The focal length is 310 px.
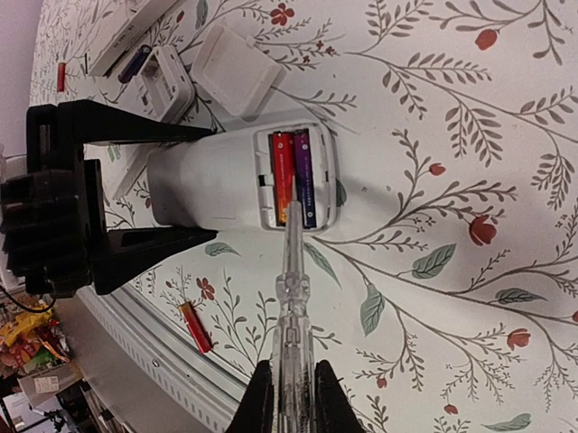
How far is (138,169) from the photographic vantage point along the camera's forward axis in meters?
0.222

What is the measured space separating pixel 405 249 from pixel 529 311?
0.067 m

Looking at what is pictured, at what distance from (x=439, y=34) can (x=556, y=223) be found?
91mm

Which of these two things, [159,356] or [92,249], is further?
[159,356]

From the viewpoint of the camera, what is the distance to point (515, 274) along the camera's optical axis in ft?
0.346

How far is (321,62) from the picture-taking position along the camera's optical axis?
134 mm

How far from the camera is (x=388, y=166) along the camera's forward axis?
0.128 metres

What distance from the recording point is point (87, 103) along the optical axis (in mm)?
120

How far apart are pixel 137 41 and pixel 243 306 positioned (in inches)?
8.98

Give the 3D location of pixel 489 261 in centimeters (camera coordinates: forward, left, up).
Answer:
(11.1, -8.4, -2.0)

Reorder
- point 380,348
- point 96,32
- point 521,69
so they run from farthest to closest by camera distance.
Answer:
point 96,32, point 380,348, point 521,69

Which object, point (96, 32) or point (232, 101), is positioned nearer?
point (232, 101)

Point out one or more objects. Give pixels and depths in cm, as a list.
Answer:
- red battery [61,77]: 31.5 cm
- batteries [283,176]: 14.2 cm

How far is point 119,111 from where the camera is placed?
0.435 ft

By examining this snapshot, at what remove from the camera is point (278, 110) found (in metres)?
0.152

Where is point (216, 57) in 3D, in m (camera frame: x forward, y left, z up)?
(0.165, 0.044, 0.094)

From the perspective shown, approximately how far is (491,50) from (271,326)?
0.619ft

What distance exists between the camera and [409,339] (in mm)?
137
